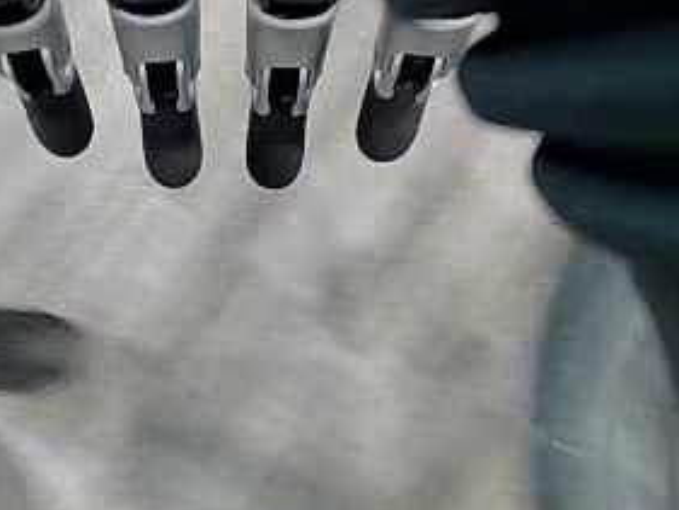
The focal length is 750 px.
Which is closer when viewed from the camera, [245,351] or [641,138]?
[641,138]

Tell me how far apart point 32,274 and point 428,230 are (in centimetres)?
32.2

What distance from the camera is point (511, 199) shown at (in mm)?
678

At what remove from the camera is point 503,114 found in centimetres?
8.7

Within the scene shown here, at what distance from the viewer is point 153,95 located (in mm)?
167

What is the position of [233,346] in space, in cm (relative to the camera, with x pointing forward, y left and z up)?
(58.1, 8.3, -7.2)

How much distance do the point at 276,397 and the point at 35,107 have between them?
1.502 feet

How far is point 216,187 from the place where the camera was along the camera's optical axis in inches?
23.14

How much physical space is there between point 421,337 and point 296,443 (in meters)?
0.137

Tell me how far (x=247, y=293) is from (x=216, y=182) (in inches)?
3.59

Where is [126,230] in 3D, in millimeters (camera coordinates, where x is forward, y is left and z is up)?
(561, 162, 19)

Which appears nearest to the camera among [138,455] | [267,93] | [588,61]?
[588,61]

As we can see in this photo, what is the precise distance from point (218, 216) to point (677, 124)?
0.532 meters

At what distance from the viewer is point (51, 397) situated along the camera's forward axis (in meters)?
0.532

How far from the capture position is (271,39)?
141 millimetres

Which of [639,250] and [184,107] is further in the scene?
[184,107]

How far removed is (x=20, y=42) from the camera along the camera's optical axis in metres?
0.130

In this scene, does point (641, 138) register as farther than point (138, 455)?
No

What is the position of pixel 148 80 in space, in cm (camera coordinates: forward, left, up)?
(16.3, 4.2, 3.8)

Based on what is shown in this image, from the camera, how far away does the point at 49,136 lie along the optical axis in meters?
0.168

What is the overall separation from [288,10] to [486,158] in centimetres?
56.6

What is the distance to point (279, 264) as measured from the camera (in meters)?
0.599

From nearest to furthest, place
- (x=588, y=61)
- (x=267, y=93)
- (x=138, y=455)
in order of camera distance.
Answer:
(x=588, y=61) < (x=267, y=93) < (x=138, y=455)
